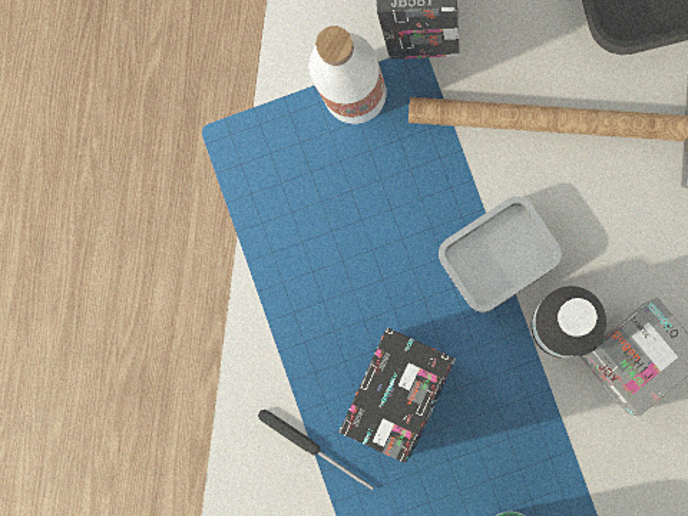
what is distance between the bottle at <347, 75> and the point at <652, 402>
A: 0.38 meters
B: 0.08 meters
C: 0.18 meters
A

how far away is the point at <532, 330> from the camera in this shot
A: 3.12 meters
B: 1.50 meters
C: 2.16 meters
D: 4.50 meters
B

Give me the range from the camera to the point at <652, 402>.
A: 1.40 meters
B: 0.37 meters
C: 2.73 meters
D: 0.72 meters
A

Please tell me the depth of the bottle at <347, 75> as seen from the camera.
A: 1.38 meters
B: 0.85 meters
A

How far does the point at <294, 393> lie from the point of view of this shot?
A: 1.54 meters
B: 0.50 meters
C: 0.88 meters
A

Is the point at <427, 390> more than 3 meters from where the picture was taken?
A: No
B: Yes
A

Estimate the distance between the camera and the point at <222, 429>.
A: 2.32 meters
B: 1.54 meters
B

